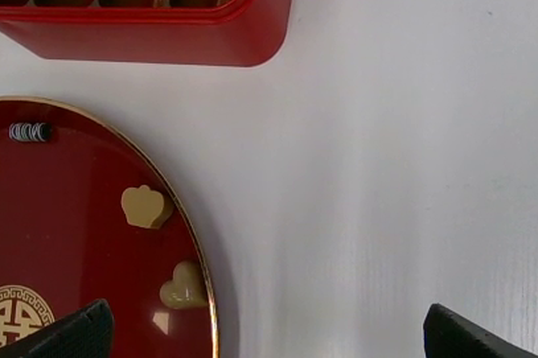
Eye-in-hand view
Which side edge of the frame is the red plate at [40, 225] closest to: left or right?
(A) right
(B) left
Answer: (B)
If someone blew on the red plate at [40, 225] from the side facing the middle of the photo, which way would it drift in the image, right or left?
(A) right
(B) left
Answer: (B)
